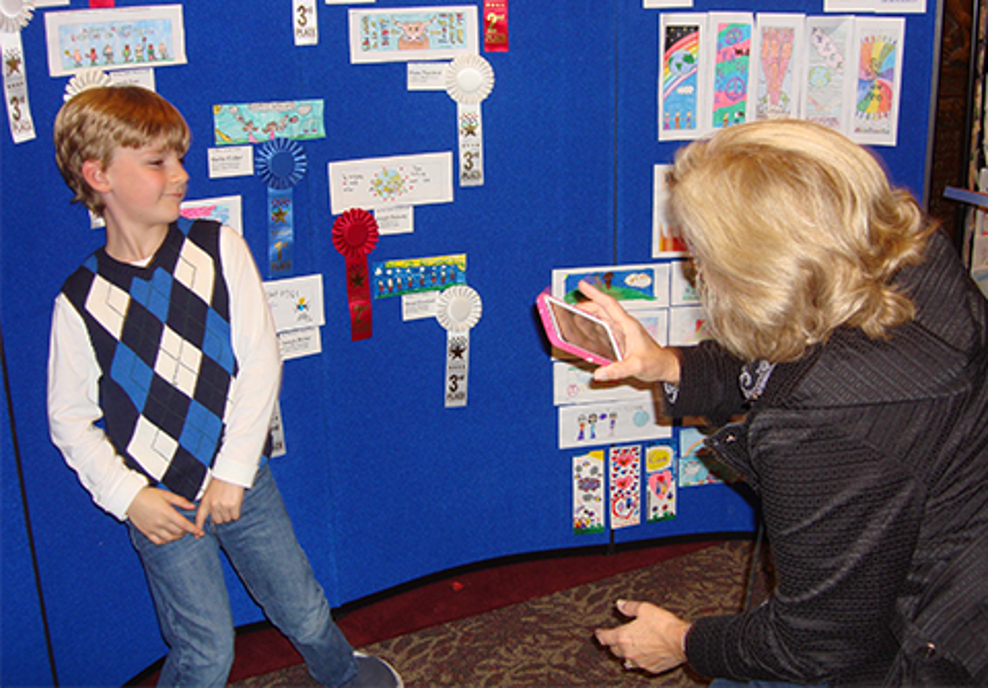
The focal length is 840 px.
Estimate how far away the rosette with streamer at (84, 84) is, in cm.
189.4
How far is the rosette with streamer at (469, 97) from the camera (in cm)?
237.1
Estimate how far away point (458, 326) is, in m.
2.54
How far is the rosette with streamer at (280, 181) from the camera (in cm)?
220.5
